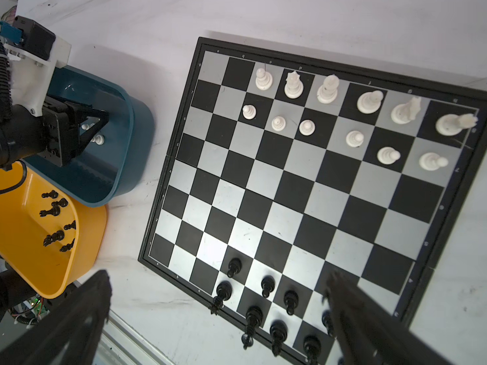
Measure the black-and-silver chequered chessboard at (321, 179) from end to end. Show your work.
True size ≈ 27.8 cm
Edge pixels: (283, 320), (353, 66)
Apparent size = sqrt((353 - 283)^2 + (320 - 66)^2) = 263 px
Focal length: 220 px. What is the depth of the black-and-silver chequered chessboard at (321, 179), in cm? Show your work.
Distance = focal length * true size / apparent size = 220 * 27.8 / 263 = 23.3 cm
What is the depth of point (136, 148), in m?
0.308
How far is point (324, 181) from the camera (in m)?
0.244
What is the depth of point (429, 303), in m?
0.228
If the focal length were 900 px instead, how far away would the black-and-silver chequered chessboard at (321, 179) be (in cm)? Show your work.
Distance = focal length * true size / apparent size = 900 * 27.8 / 263 = 95.1 cm
